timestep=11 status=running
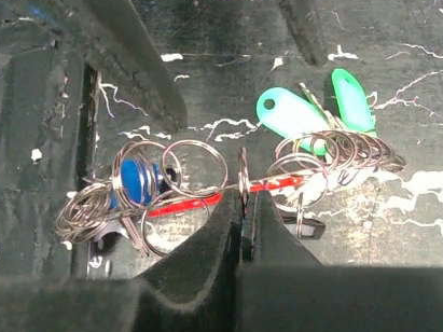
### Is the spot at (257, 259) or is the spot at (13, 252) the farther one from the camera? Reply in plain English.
The spot at (13, 252) is the more distant one.

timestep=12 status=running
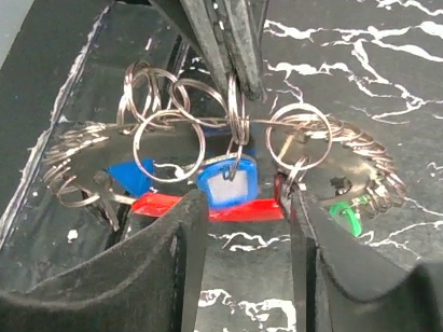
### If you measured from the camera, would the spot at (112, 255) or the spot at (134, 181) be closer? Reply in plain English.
Closer: the spot at (112, 255)

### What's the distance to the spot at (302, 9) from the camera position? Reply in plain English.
The spot at (302, 9) sits about 36.0 centimetres away.

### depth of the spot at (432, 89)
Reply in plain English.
32.4 centimetres or so.

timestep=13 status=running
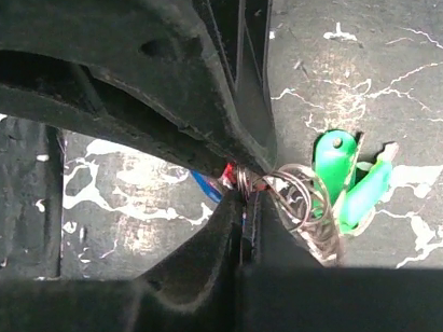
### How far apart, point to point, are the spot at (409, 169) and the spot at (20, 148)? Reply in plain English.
About 20.0 centimetres.

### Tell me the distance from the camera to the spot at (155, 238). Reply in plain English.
Depth: 25.2 centimetres.

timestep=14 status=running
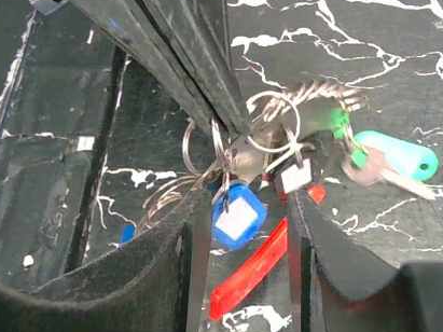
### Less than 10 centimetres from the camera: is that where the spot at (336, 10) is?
nope

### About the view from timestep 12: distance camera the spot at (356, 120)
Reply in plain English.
Close to 31.8 centimetres.

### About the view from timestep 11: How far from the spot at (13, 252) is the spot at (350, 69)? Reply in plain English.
About 20.5 centimetres apart.

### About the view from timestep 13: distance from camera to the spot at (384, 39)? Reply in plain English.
Around 22.2 centimetres.

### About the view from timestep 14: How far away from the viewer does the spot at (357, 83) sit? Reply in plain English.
Around 28.1 centimetres.

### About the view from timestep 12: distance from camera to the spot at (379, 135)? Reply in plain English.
About 31.2 centimetres from the camera.

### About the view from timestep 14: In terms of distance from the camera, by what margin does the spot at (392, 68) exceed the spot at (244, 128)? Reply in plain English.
Roughly 13.5 centimetres.

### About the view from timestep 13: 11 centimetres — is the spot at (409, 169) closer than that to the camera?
nope

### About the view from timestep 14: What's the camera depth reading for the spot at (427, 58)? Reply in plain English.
The spot at (427, 58) sits about 27.9 centimetres away.

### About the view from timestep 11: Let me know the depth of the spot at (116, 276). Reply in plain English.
About 25.1 centimetres from the camera.

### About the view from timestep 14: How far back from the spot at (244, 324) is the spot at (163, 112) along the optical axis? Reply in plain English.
Something like 4.8 centimetres.

